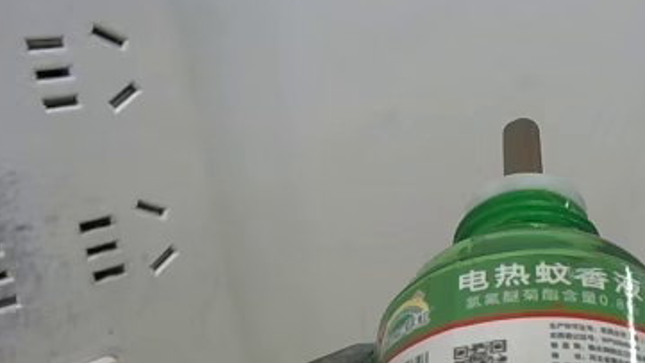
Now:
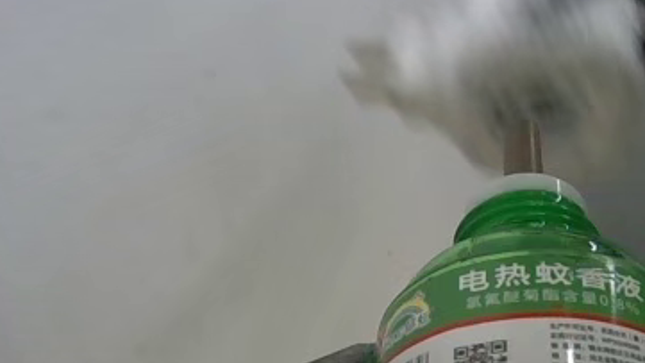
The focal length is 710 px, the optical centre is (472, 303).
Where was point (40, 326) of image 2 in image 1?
[340, 301]
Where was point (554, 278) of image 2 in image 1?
moved
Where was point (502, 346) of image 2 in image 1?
moved
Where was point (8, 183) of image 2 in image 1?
[340, 162]
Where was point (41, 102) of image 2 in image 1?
[379, 87]
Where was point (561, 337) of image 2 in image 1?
moved
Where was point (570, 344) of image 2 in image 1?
moved
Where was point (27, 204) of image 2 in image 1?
[351, 184]
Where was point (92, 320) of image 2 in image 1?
[382, 302]
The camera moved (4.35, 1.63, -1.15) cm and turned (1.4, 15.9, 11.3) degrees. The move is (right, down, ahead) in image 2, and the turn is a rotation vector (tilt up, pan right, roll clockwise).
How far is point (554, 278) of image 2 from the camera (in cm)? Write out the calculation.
Same point in image 1: it moved, so can't triangulate
Estimated depth: about 8.0 cm
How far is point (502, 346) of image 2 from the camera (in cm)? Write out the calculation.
Same point in image 1: it moved, so can't triangulate
Estimated depth: about 7.5 cm
